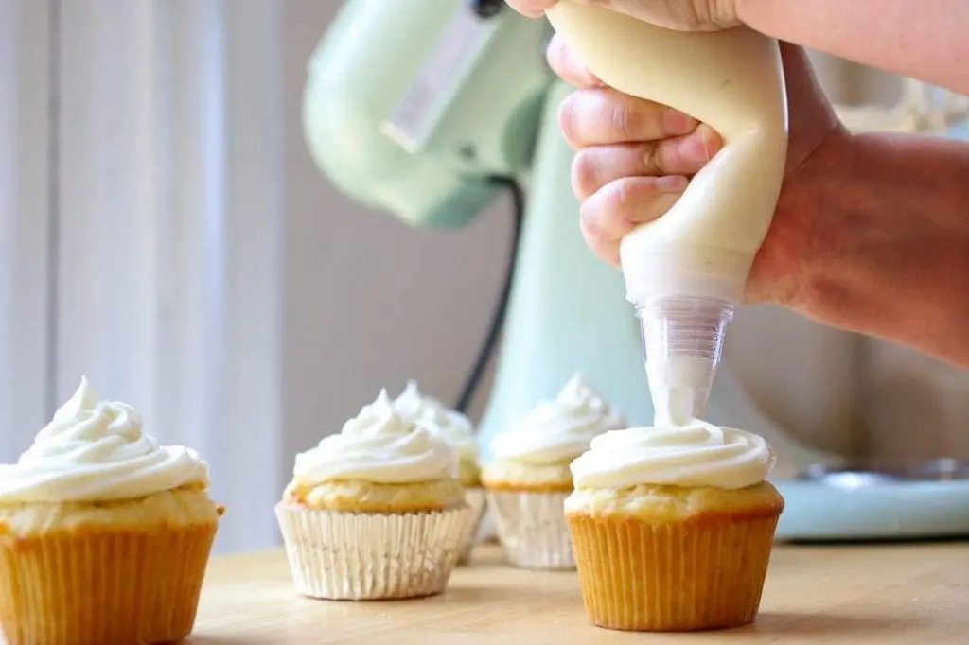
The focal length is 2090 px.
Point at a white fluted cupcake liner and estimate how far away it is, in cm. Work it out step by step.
Location: (371, 551)
Edges: (286, 553), (458, 551)
Size in the image = sqrt((458 - 286)**2 + (553 - 551)**2) = 172 px
Physical size ~ 6.5 cm
Distance from the camera = focal length * physical size / size in the image = 2090 * 6.5 / 172 = 79.0 cm
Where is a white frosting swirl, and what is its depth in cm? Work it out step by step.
Location: (676, 458)
Edges: (572, 461), (772, 454)
Size in the image = sqrt((772 - 572)**2 + (461 - 454)**2) = 200 px
Physical size ~ 6.6 cm
Distance from the camera = focal length * physical size / size in the image = 2090 * 6.6 / 200 = 69.0 cm
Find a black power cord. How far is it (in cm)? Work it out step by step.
Location: (502, 297)
Edges: (466, 411), (519, 185)
Size in the image = sqrt((519 - 466)**2 + (411 - 185)**2) = 232 px
Physical size ~ 12.6 cm
Distance from the camera = focal length * physical size / size in the image = 2090 * 12.6 / 232 = 113.5 cm
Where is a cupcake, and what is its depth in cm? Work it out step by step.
Location: (674, 527)
Edges: (604, 626), (739, 430)
Size in the image = sqrt((739 - 604)**2 + (626 - 430)**2) = 238 px
Physical size ~ 7.8 cm
Distance from the camera = focal length * physical size / size in the image = 2090 * 7.8 / 238 = 68.5 cm
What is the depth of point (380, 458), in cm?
79.1
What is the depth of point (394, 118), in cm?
95.0
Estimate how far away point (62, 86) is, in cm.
96.3
